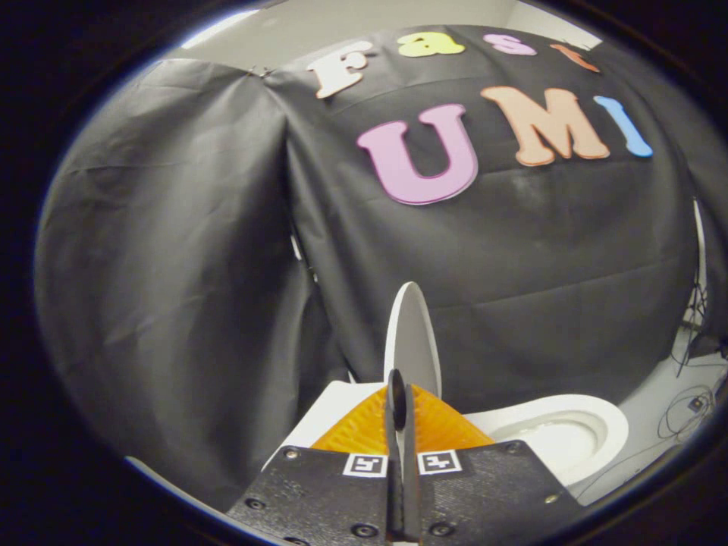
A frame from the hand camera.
distance from the dark cloth wall @ 519,249 to the spot at 523,363? Measure in centimeters. Reply in plain English.
The distance from the dark cloth wall @ 519,249 to the spot at 523,363 is 32.4 cm.
How far from the camera would you say the dark cloth wall @ 519,249 is? Measure in centimeters. Reply in plain English.
The range from the camera to the dark cloth wall @ 519,249 is 45.8 cm.
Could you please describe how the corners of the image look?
The corners are black because the wide-angle lens gives a rounded view.
How far does the camera sit from the spot at 603,263? Measure in centimeters. Reply in plain English.
Looking through the camera, the spot at 603,263 is about 37.5 cm away.
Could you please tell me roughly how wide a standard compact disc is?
About 12 centimetres
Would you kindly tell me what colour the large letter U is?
The large letter U is light purple.
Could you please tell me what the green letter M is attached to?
The letter M is actually orange-brown rather than green, and it is on the dark cloth.
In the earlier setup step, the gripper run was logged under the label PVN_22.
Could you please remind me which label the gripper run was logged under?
PVN_22
